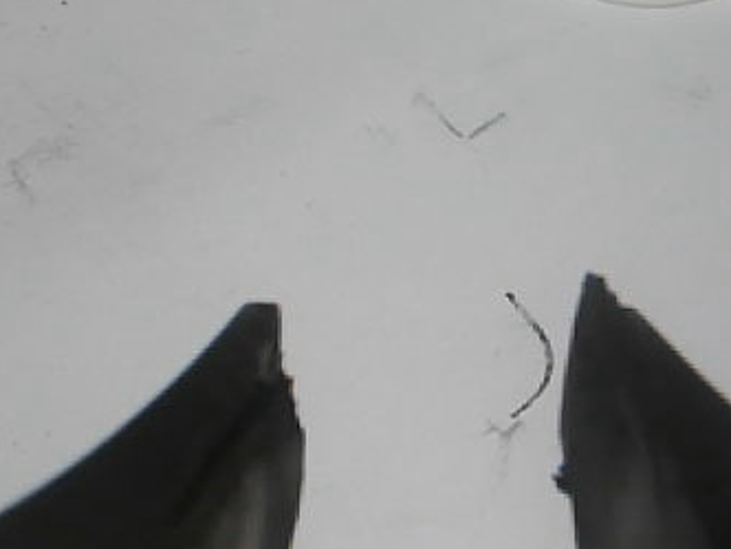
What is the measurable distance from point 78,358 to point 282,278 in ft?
0.237

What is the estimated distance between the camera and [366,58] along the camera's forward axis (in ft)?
1.340

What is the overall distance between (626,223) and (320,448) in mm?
127

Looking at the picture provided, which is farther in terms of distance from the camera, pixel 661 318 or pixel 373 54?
pixel 373 54

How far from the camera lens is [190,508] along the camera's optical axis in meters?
0.083

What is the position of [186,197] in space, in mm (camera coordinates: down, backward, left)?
(-28, -396, 65)

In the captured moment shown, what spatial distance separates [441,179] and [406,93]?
0.128 feet

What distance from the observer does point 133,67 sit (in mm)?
419

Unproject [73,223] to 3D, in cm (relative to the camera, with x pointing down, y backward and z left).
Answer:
(-1.9, -39.7, 10.4)

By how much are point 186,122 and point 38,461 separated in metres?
0.128

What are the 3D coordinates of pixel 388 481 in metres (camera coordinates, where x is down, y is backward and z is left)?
(0.064, -0.350, -0.008)

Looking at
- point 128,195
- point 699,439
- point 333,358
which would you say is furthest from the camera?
point 128,195

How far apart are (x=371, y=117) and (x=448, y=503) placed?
0.140 m

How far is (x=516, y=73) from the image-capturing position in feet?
1.305

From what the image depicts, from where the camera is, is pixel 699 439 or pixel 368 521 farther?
pixel 368 521

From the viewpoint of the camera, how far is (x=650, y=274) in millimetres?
363

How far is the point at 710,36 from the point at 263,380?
0.333 metres

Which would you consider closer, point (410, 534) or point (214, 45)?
point (410, 534)

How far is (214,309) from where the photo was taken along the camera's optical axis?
37.9cm

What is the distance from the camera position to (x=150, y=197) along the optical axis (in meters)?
0.397

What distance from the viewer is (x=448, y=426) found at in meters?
0.354

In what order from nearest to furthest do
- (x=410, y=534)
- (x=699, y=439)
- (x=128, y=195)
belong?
(x=699, y=439), (x=410, y=534), (x=128, y=195)

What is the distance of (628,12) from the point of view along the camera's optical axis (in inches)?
15.80
